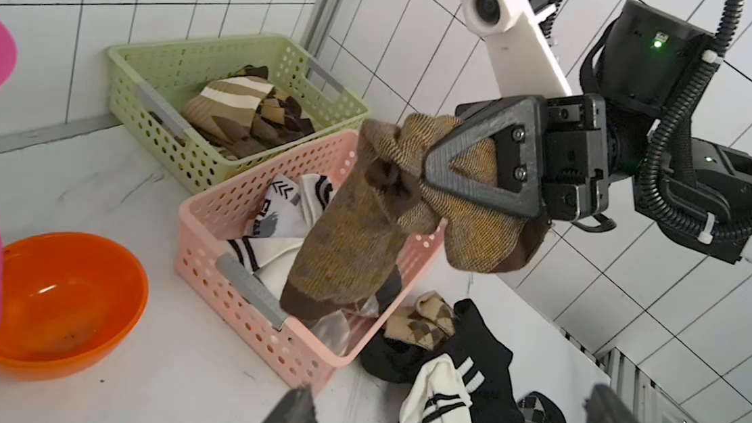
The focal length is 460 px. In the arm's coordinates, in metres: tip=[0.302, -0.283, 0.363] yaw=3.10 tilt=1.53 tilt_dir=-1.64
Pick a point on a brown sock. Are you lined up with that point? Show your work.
Brown sock: pixel (359, 244)
Going straight down, the gripper lands: below the image
Offset right in the image ≈ 0.004 m
Offset up in the image ≈ 0.142 m
Image right, in the arm's axes = (cos(yaw), sin(yaw)) = (cos(3.10), sin(3.10)) = (-0.999, 0.042)
Image up, in the arm's axes = (-sin(yaw), cos(yaw)) = (-0.042, -0.999)
Move = offset right · image right + offset up · image up = 0.004 · (-0.999, 0.042) + 0.142 · (-0.042, -0.999) = (-0.010, -0.142) m
Target = tip + move = (0.302, -0.283) + (-0.010, -0.142) = (0.292, -0.425) m
Distance to move = √((-0.010)² + (-0.142)²) = 0.142 m
Lined up (within 0.02 m)? 0.142 ≥ 0.02, so no
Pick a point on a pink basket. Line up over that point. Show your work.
Pink basket: pixel (254, 322)
Going straight down, the gripper lands: below the image
Offset right in the image ≈ -0.023 m
Offset up in the image ≈ 0.237 m
Image right, in the arm's axes = (cos(yaw), sin(yaw)) = (cos(3.10), sin(3.10)) = (-0.999, 0.042)
Image up, in the arm's axes = (-sin(yaw), cos(yaw)) = (-0.042, -0.999)
Move = offset right · image right + offset up · image up = -0.023 · (-0.999, 0.042) + 0.237 · (-0.042, -0.999) = (0.013, -0.238) m
Target = tip + move = (0.302, -0.283) + (0.013, -0.238) = (0.315, -0.521) m
Distance to move = √(0.013² + (-0.238)²) = 0.238 m
Lined up before moving (within 0.02 m)? 0.238 ≥ 0.02, so no
